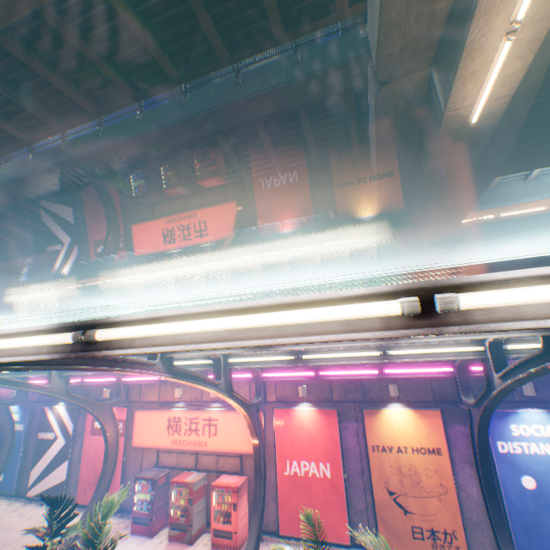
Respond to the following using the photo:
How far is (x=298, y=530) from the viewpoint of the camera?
33.3 ft

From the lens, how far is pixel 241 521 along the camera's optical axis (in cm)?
1032

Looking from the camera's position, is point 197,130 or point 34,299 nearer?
point 197,130

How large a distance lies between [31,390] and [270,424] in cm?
882

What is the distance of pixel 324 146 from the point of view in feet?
40.5

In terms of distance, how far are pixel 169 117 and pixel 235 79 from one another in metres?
3.33

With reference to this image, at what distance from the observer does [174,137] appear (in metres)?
11.8

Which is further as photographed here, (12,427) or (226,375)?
(12,427)

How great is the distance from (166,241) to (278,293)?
64.6 ft

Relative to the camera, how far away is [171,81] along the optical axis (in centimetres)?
895

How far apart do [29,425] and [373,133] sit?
907 inches

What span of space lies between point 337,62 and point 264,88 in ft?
9.25

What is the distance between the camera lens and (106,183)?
14094 millimetres

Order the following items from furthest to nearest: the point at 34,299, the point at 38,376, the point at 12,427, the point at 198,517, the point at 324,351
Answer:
the point at 34,299
the point at 38,376
the point at 12,427
the point at 198,517
the point at 324,351

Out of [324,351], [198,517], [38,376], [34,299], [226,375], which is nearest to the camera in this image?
[324,351]

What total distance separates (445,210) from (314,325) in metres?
13.1

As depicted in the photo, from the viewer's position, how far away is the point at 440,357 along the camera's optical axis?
683cm

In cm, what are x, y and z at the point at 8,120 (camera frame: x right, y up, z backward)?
(-999, 578, -1030)

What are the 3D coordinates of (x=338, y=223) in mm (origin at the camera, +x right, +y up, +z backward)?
(4091, 3312, -17812)

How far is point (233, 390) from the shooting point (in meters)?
8.73

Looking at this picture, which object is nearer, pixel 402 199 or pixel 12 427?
pixel 402 199

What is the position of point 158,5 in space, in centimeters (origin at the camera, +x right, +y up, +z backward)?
(-305, 706, -721)

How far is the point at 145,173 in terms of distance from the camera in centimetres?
1364
